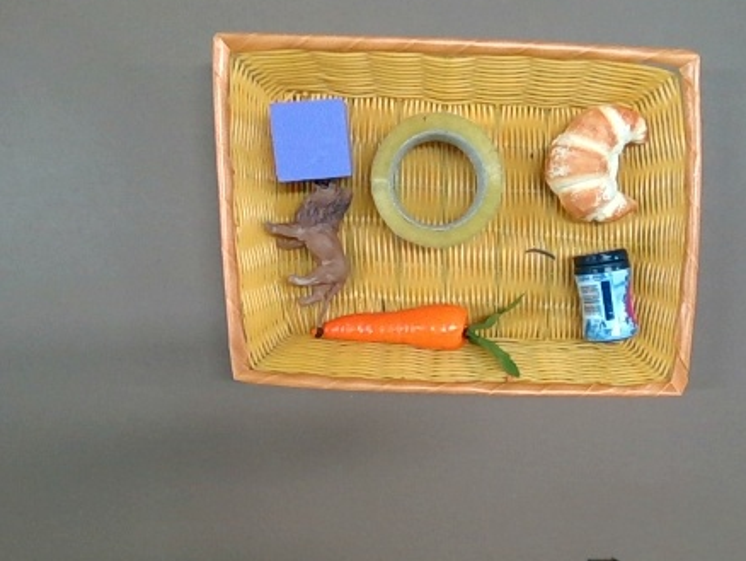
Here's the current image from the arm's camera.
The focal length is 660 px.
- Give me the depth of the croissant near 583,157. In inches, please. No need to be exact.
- About 22 in.
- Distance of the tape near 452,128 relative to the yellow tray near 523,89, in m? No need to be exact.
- About 0.08 m.
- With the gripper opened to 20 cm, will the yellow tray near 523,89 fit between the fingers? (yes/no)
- No.
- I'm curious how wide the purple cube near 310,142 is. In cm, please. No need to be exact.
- About 6 cm.
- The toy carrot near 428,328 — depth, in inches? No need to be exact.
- About 23 in.
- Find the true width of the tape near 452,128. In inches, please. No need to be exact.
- About 4 in.
